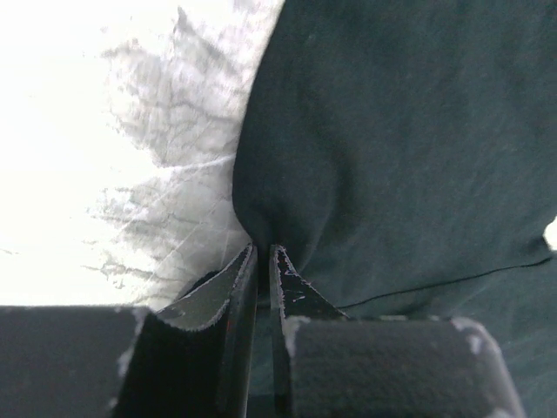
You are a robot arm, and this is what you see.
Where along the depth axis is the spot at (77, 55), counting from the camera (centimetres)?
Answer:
10.6 centimetres
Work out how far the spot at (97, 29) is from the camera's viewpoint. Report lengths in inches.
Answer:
4.1 inches
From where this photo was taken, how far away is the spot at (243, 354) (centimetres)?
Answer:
11.6 centimetres
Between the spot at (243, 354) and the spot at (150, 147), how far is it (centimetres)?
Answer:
8.0 centimetres
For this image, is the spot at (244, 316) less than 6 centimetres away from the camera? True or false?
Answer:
false
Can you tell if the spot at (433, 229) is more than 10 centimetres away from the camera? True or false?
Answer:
true
